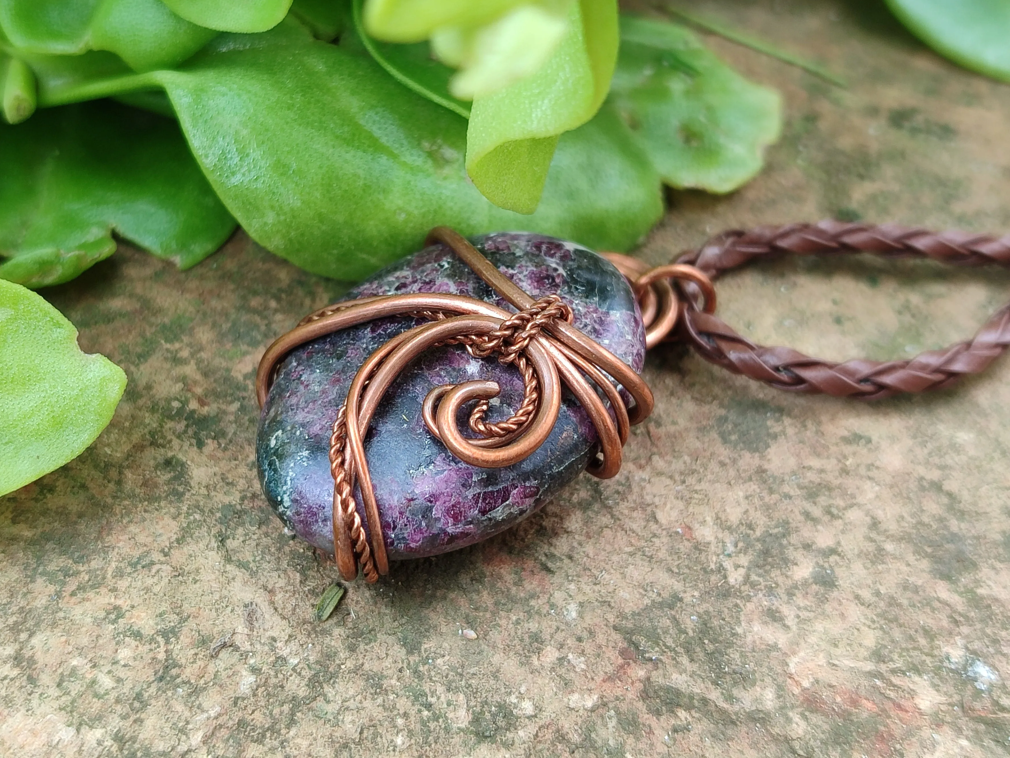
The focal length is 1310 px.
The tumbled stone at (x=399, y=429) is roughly two centimetres across.
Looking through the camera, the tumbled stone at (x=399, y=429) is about ten centimetres away.
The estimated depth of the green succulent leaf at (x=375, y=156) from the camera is eleven centimetres.
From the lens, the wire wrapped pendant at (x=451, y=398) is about ten centimetres away.
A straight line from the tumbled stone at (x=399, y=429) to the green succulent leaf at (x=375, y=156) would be three centimetres long.
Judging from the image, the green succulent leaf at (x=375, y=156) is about five centimetres long.
